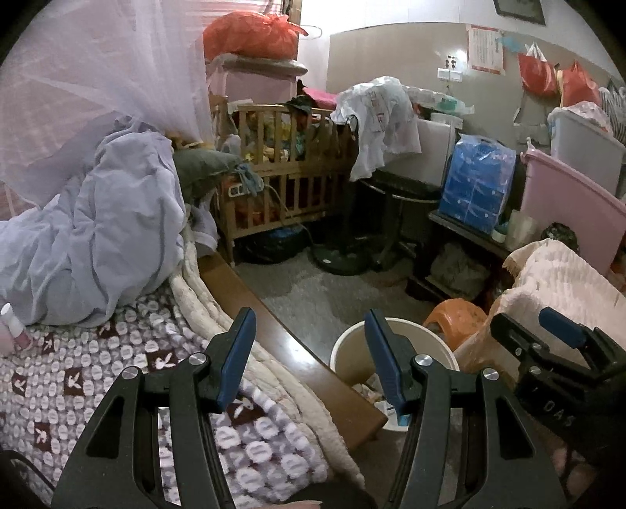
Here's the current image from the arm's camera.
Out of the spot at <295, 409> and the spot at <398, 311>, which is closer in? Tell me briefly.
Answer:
The spot at <295, 409>, I think.
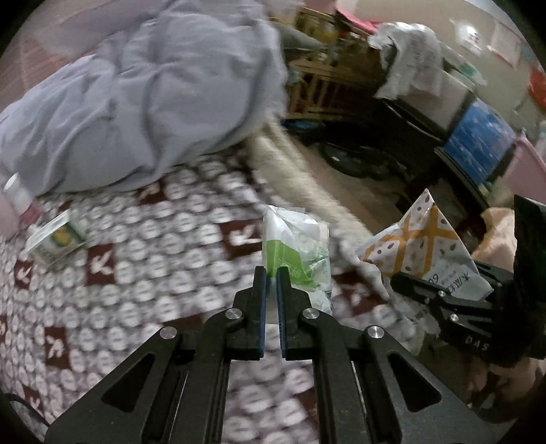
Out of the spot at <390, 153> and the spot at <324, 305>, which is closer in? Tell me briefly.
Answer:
The spot at <324, 305>, I think.
